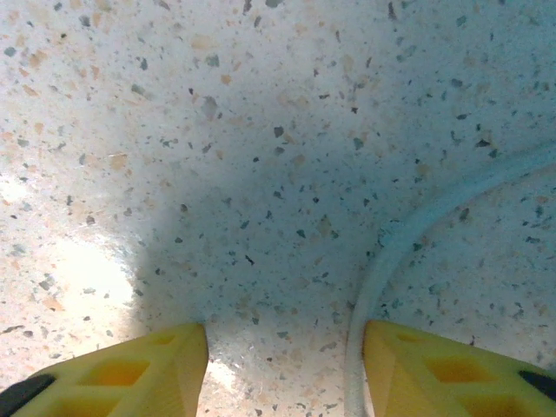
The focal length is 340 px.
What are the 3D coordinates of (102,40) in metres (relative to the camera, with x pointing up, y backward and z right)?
(0.038, -0.075, -0.039)

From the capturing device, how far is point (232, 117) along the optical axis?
81mm

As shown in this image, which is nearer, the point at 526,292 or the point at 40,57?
the point at 40,57

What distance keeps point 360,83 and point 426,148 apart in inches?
0.93

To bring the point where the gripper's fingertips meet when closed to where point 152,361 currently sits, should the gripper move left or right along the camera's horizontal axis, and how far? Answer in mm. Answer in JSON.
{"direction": "left", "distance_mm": 27}

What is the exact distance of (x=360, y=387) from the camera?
101 mm

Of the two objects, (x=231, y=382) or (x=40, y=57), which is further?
(x=231, y=382)

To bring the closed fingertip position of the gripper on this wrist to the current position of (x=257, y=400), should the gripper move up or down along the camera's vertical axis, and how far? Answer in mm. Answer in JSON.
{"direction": "down", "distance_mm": 21}

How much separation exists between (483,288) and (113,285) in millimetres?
102

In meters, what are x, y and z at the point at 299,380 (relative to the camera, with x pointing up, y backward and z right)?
(-0.049, -0.099, 0.006)

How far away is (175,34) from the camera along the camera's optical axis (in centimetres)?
7.6

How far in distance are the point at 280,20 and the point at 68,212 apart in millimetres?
69

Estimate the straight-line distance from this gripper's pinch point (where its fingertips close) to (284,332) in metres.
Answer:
0.002

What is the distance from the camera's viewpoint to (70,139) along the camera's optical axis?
80 mm

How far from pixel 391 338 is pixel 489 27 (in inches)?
3.02

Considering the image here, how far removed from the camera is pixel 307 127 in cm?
8.2

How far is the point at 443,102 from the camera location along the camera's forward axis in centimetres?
8.3

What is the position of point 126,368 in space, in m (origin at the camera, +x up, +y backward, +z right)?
(-0.034, -0.072, -0.033)

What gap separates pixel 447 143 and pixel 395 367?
0.06 meters

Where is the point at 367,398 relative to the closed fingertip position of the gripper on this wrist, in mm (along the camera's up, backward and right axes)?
(-21, -9, 25)

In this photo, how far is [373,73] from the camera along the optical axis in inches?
3.17

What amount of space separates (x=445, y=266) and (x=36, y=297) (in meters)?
0.11

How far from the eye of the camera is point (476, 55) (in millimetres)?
81

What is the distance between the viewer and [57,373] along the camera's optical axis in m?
0.07
